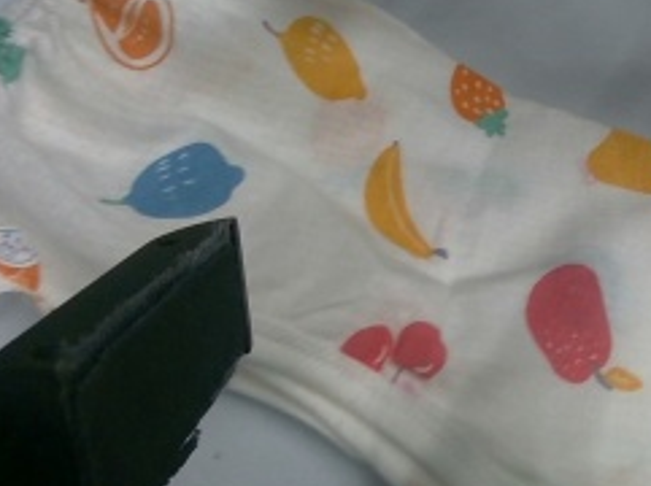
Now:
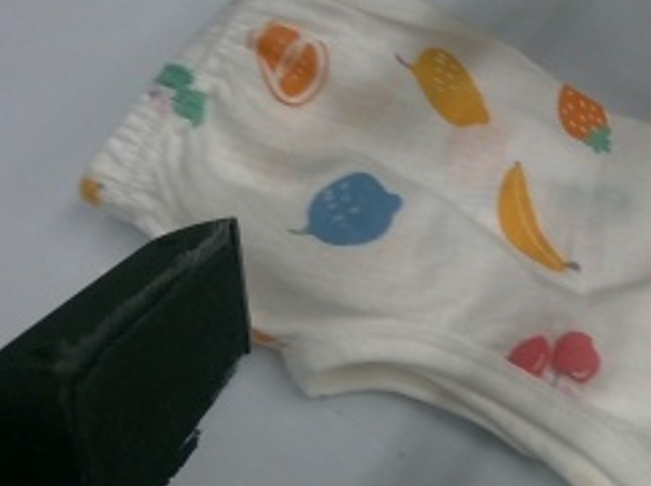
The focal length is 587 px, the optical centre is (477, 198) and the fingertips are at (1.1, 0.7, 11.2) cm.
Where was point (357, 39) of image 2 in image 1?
[215, 0]
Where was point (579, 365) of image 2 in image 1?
[423, 360]
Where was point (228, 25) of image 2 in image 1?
out of view
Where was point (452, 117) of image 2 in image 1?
[322, 90]
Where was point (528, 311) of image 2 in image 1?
[368, 298]
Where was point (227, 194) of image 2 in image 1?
[29, 156]
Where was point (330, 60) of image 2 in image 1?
[177, 20]
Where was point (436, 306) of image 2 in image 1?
[261, 288]
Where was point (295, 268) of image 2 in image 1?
[95, 239]
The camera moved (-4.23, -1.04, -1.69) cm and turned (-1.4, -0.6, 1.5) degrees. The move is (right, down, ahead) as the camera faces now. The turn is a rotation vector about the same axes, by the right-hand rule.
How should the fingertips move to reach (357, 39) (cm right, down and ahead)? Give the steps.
Same point in image 1: (215, 0)
Lens distortion: small
With the camera's turn undone = (215, 0) rotated by (1.4, 0.6, -1.5) degrees = (215, -8)
Parallax in x = 215 - 357 = -142 px
Pixels from centre = 215 - 477 = -262 px
Depth = (focal length * move right - pixels from centre * move ahead) / parallax = (587 * (-4.23) - (-262) * (-1.69)) / (-142) = (-2483.01 - 442.78) / (-142) = -2925.79 / (-142) = 20.6 cm
Right of the camera = (x - centre x) * depth / focal length = (357 - 477) * 20.6 / 587 = -4.2 cm
Down from the camera = (y - centre y) * depth / focal length = (39 - 198) * 20.6 / 587 = -5.6 cm
From the fingertips = (right, down, depth) - fingertips = (-4.2, -5.6, 20.6) - (1.1, 0.7, 11.2) = (-5.3, -6.3, 9.4) cm
Would the fingertips close on that exact spot? no
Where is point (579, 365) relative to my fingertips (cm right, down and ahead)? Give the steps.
Same point in image 1: (423, 360)
Lens distortion: small
With the camera's turn undone = (423, 360) rotated by (1.4, 0.6, -1.5) degrees = (434, 346)
Parallax in x = 434 - 579 = -145 px
Pixels from centre = 434 - 477 = -43 px
Depth = (focal length * move right - pixels from centre * move ahead) / parallax = (587 * (-4.23) - (-43) * (-1.69)) / (-145) = (-2483.01 - 72.67) / (-145) = -2555.68 / (-145) = 17.6 cm
Right of the camera = (x - centre x) * depth / focal length = (579 - 477) * 17.6 / 587 = 3.1 cm
Down from the camera = (y - centre y) * depth / focal length = (365 - 198) * 17.6 / 587 = 5.0 cm
From the fingertips = (right, down, depth) - fingertips = (3.1, 5.0, 17.6) - (1.1, 0.7, 11.2) = (2.0, 4.3, 6.4) cm
Would the fingertips close on that exact spot? no
